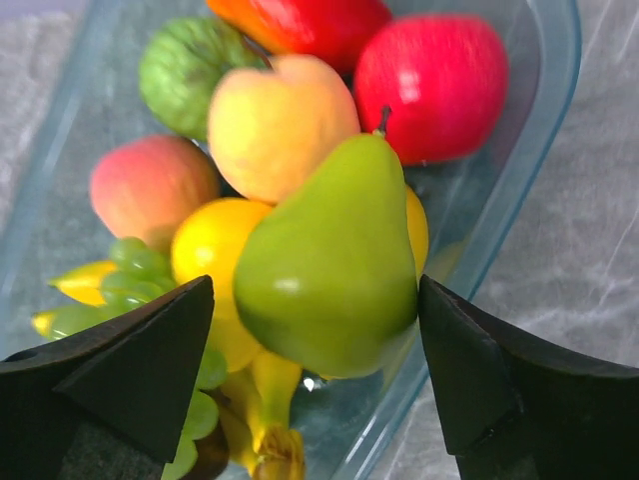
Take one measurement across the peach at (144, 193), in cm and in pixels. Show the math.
True size: about 7.1 cm
Opposite edges: (110, 230), (192, 143)
Size in the image = sqrt((192 - 110)^2 + (230 - 143)^2) = 120 px
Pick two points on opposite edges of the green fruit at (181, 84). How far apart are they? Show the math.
True size: about 6.7 cm
Opposite edges: (155, 116), (230, 26)
Size in the image = sqrt((230 - 155)^2 + (116 - 26)^2) = 117 px
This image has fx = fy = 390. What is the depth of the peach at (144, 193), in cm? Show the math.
Depth = focal length * true size / size in the image = 390 * 7.1 / 120 = 23.1 cm
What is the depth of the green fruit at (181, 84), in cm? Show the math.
Depth = focal length * true size / size in the image = 390 * 6.7 / 117 = 22.3 cm
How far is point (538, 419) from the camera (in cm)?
6.3
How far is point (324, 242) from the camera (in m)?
0.125
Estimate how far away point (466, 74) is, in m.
0.173
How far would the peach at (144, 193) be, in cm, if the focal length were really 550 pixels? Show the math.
Depth = focal length * true size / size in the image = 550 * 7.1 / 120 = 32.5 cm
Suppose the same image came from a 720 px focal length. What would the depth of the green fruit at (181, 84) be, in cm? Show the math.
Depth = focal length * true size / size in the image = 720 * 6.7 / 117 = 41.2 cm
